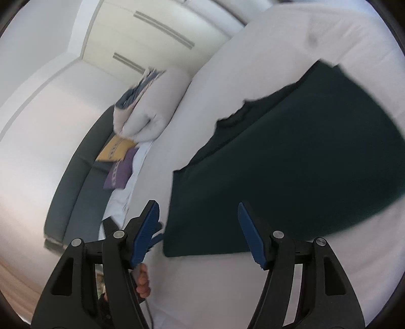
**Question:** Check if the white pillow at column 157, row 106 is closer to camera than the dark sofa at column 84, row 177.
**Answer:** Yep

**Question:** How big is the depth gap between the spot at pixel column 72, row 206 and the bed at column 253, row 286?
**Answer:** 119 centimeters

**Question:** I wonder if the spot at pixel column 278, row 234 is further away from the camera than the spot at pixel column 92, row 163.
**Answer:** Nope

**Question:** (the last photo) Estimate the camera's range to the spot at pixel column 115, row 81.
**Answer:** 250 centimeters

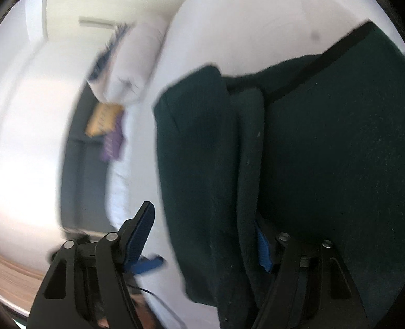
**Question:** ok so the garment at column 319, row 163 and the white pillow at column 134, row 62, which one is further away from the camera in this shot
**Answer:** The white pillow

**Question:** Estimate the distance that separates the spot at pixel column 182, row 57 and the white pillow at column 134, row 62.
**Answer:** 72 centimeters

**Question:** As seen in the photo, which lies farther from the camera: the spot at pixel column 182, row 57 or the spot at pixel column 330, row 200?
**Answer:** The spot at pixel column 182, row 57

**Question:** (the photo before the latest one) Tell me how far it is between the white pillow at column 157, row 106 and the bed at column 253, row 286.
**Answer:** 120 centimeters

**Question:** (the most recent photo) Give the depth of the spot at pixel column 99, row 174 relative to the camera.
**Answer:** 152 centimeters

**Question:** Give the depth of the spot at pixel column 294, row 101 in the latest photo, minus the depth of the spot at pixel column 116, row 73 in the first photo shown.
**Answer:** -231 centimeters

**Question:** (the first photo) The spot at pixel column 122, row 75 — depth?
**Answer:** 247 centimeters

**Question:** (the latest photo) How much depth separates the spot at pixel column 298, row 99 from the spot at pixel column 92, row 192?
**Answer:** 139 centimeters

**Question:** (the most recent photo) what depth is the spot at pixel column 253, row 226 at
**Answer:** 9 centimeters

